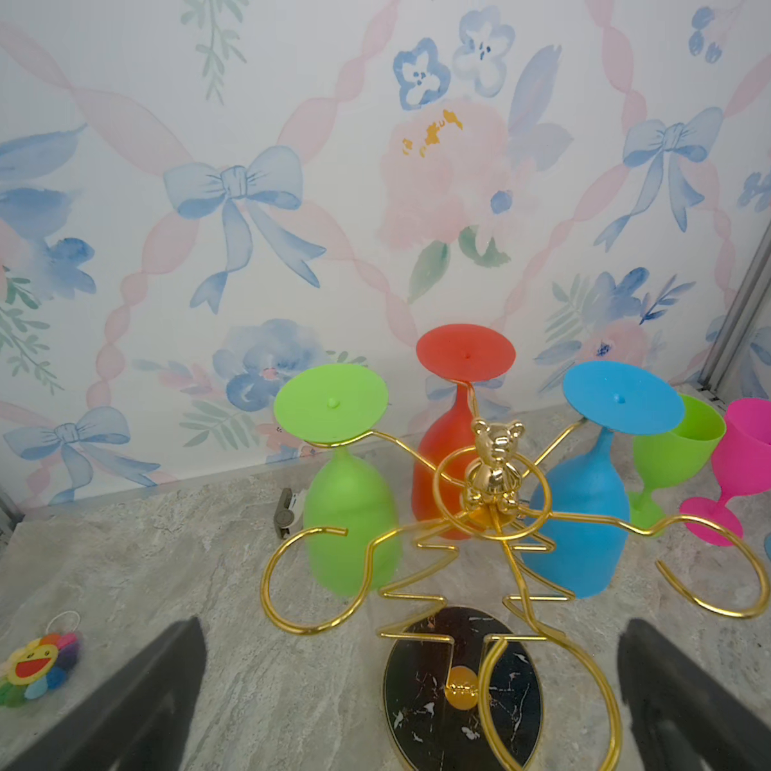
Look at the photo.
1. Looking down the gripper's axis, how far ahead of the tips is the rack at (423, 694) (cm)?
18.9 cm
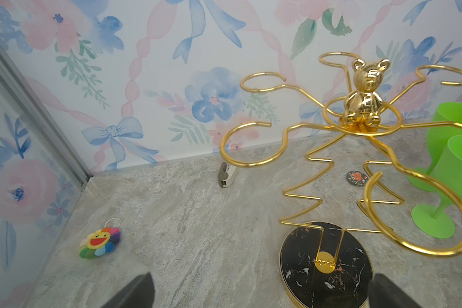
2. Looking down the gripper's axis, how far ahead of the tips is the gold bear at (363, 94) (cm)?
13.0 cm
